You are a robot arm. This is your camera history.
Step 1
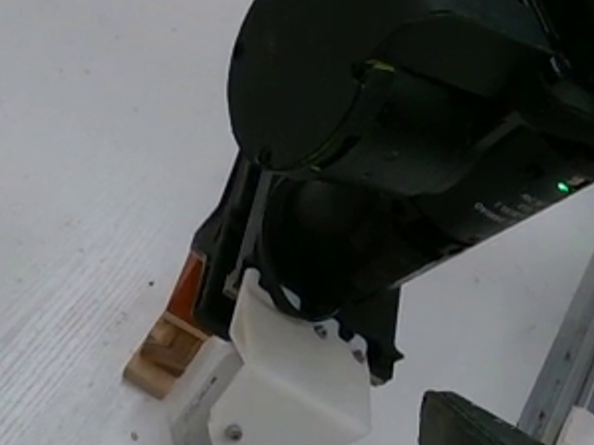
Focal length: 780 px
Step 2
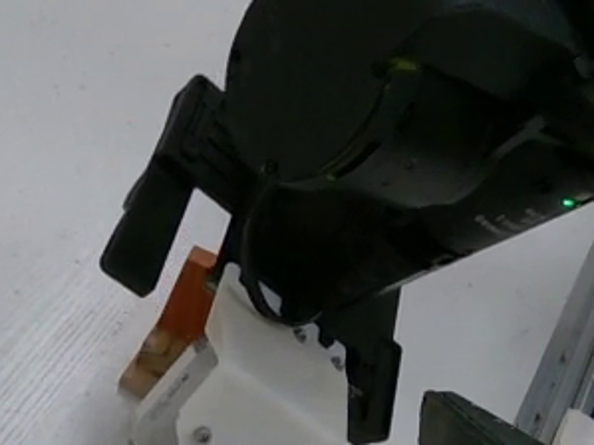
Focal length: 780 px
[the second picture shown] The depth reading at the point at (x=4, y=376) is 0.442 m.
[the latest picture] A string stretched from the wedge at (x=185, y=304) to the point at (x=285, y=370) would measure 0.167 m.
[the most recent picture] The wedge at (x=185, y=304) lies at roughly 0.410 m from the camera.
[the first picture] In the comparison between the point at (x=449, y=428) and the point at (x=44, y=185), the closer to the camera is the point at (x=449, y=428).
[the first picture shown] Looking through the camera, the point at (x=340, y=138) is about 0.203 m away.
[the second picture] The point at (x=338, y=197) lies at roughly 0.264 m from the camera.
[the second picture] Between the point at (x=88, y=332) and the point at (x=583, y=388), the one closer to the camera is the point at (x=88, y=332).
